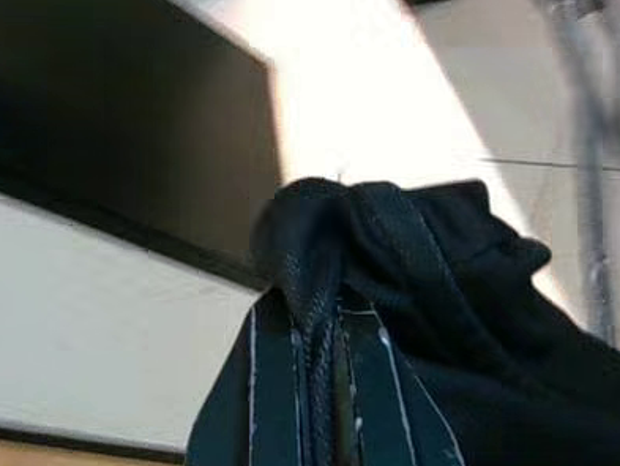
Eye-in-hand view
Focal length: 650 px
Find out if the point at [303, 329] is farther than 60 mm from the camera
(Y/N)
Y

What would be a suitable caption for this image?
A robotic gripper grasps a black cloth.

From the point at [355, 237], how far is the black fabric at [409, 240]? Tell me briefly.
The estimated distance from the black fabric at [409, 240] to the point at [355, 237] is 9 mm.

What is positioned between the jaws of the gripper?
A piece of black fabric is held between the jaws of the gripper.

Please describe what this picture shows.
The picture shows a dark gripper with worn, pale-lined jaws grasping a bunched piece of black fabric, with a large dark panel, white surfaces and a brightly lit area in the background.

